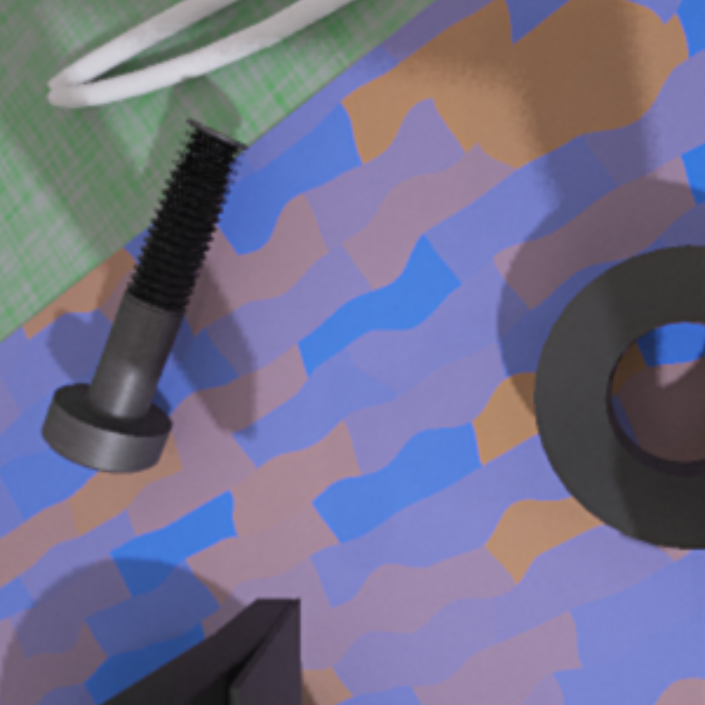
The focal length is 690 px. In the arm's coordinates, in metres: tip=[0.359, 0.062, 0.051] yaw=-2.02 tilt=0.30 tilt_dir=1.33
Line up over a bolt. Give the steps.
Bolt: at (146, 320)
Going straight down, the gripper lands at: (541, 581)
Error right in the image ≈ -0.098 m
Error up in the image ≈ 0.065 m
Image right, in the arm's axes = (cos(yaw), sin(yaw)) = (cos(-2.02), sin(-2.02)) = (-0.434, -0.901)
Image up, in the arm's axes = (-sin(yaw), cos(yaw)) = (0.901, -0.434)
Move = error right × image right + error up × image up = -0.098 × (-0.434, -0.901) + 0.065 × (0.901, -0.434) = (0.101, 0.060) m
New position = tip + move = (0.359, 0.062) + (0.101, 0.060) = (0.460, 0.122) m
Length of the move = √(0.101² + 0.060²) = 0.117 m
Lined up to begin with (within 0.02 m)? 0.117 ≥ 0.02, so no
